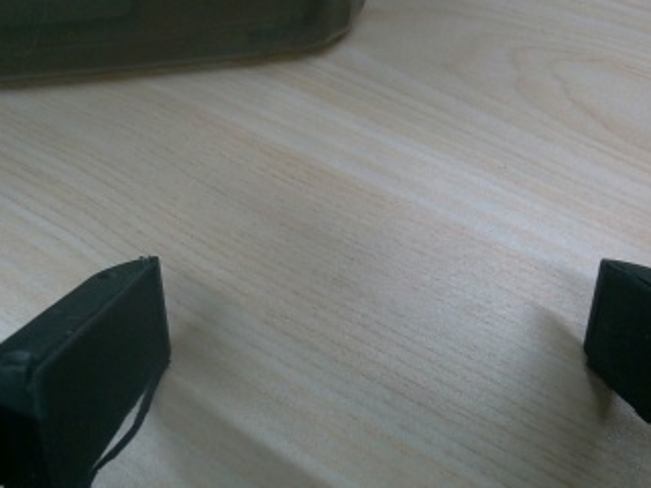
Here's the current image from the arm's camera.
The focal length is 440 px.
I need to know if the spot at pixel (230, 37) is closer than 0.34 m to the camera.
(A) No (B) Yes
B
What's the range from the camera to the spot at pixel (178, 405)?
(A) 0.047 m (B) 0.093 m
B
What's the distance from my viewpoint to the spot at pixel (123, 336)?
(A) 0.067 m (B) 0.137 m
A
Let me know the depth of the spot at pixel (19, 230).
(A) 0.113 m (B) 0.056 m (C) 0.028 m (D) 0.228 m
A
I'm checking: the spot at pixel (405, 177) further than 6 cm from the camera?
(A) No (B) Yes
B
